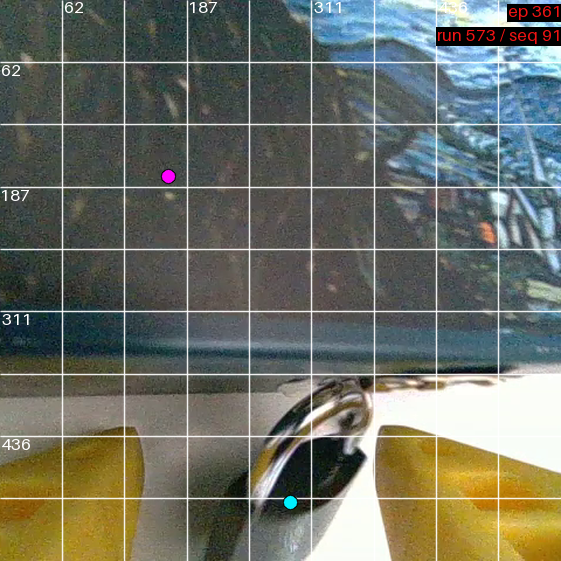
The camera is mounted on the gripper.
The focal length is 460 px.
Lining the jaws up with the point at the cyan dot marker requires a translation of 0.6 centimetres right and 0.1 centimetres down.
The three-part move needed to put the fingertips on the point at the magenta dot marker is 0.8 centimetres left, 6.4 centimetres up and 3.2 centimetres back.
